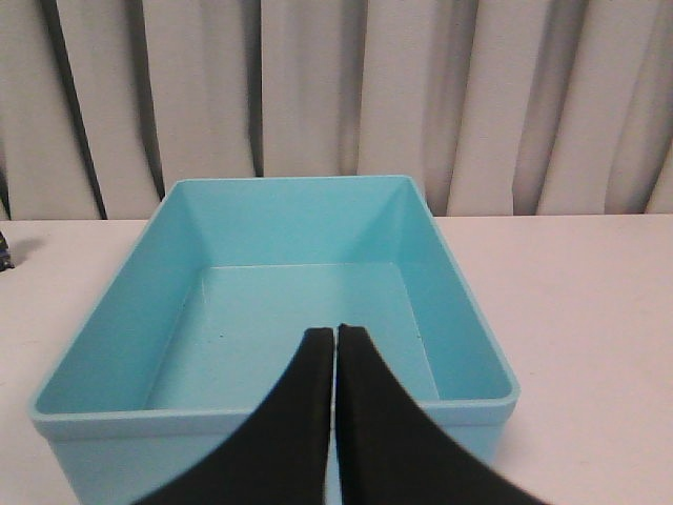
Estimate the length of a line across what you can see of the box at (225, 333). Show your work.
Actual span ~ 24.8 cm
Endpoints: (65, 353), (475, 304)
Span in the image = sqrt((475 - 65)**2 + (353 - 304)**2) = 413 px
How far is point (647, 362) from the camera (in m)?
0.452
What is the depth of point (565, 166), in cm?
67.2
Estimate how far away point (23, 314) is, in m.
0.501
